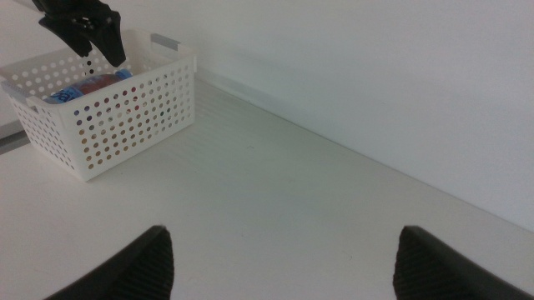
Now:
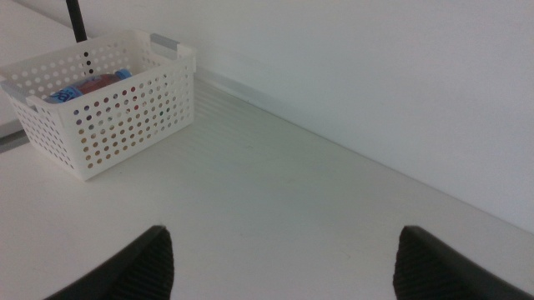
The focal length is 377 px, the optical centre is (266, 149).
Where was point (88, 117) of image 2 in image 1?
[89, 118]
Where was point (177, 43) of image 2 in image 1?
[177, 43]
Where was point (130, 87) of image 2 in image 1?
[131, 87]
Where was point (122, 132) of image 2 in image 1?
[122, 132]
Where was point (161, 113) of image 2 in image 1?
[162, 113]
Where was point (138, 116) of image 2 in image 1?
[138, 116]
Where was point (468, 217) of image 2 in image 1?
[469, 217]
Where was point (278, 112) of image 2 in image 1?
[279, 112]
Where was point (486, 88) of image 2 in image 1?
[487, 88]
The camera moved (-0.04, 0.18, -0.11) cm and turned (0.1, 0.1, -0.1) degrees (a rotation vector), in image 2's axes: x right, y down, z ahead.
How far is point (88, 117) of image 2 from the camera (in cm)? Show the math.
Same point in image 1: (89, 118)
Lens distortion: small
Corrected for the turn = (89, 118) rotated by (-0.1, -0.1, 0.1) degrees = (88, 118)
Shift in y = 118 - 117 = 1 px, too small to triangulate
Estimated depth ≈ 54.1 cm
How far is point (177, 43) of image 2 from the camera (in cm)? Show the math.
Same point in image 1: (177, 43)
Lens distortion: small
Corrected for the turn = (177, 43) rotated by (-0.1, -0.1, 0.1) degrees = (177, 44)
Shift in y = 44 - 43 = 1 px, too small to triangulate
Estimated depth ≈ 68.3 cm
